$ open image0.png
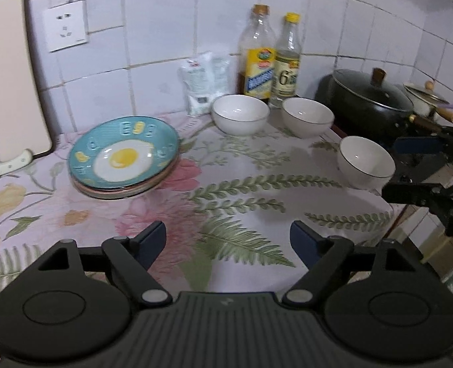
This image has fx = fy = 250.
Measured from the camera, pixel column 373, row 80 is 0.53 meters away.
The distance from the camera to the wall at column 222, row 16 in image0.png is 0.45 meters.
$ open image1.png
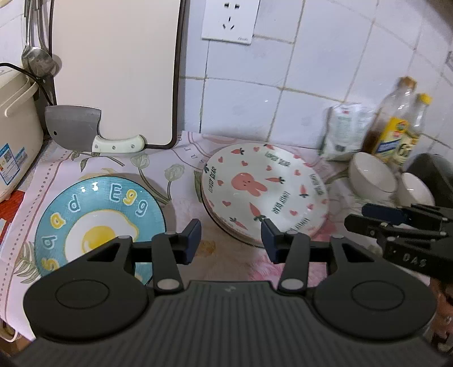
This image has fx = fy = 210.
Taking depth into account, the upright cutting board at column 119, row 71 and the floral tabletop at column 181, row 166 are 0.21 meters apart.
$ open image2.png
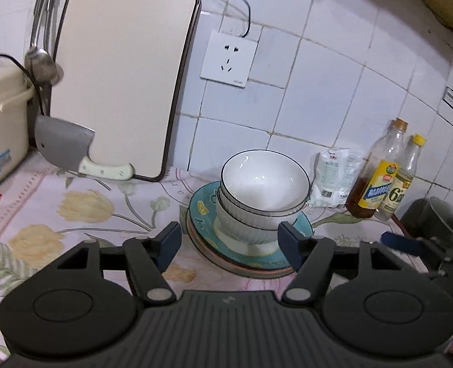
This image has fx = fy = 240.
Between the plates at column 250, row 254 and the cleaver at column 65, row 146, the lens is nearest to the plates.
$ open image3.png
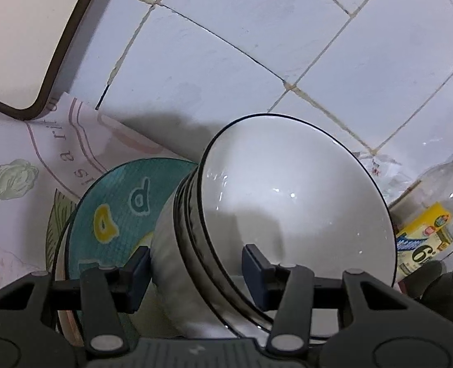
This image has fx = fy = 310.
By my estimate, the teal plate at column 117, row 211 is 0.19 meters from the camera.
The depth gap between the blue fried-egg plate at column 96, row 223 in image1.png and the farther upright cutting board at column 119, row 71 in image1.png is 0.04 meters.
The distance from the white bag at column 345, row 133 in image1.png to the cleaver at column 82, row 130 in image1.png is 0.55 meters.
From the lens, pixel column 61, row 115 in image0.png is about 0.45 meters away.
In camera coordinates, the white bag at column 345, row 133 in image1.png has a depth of 0.40 meters.
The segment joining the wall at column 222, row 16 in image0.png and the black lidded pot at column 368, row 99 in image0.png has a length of 0.39 meters.
